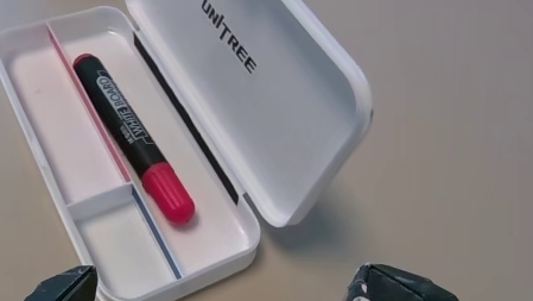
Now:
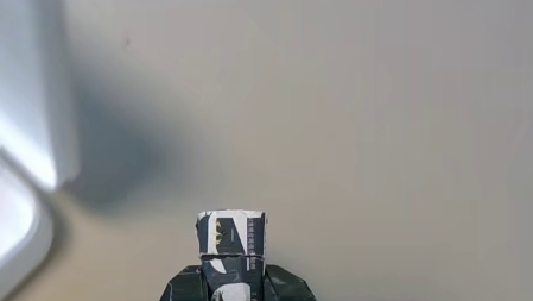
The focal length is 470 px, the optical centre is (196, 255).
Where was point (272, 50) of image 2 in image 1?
[427, 188]
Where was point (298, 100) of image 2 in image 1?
[437, 226]
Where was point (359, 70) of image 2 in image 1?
[486, 220]
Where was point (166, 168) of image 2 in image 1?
[337, 240]
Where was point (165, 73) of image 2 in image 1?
[350, 179]
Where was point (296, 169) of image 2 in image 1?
[425, 270]
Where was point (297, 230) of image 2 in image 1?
out of view
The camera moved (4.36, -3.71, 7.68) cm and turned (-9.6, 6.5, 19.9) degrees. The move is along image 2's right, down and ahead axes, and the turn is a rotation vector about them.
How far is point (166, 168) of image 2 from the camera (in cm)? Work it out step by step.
In image 1: (337, 240)
Lens distortion: small
With the camera's turn undone = (337, 240) rotated by (9.6, -6.5, -19.9) degrees = (257, 124)
Disparity in x = 257 − 166 = 91 px
Pixels from centre = 257 − 196 = 61 px
Depth = (focal length × move right − pixels from centre × move ahead) ÷ disparity = (470 × 4.36 − 61 × 7.68) ÷ 91 = (2049.2 − 468.48) ÷ 91 = 1580.72 ÷ 91 = 17.4 cm
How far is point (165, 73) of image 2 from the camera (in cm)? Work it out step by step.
In image 1: (350, 179)
Lens distortion: small
With the camera's turn undone = (350, 179) rotated by (9.6, -6.5, -19.9) degrees = (251, 59)
Disparity in x = 251 − 165 = 86 px
Pixels from centre = 251 − 196 = 55 px
Depth = (focal length × move right − pixels from centre × move ahead) ÷ disparity = (470 × 4.36 − 55 × 7.68) ÷ 86 = (2049.2 − 422.4) ÷ 86 = 1626.8 ÷ 86 = 18.9 cm
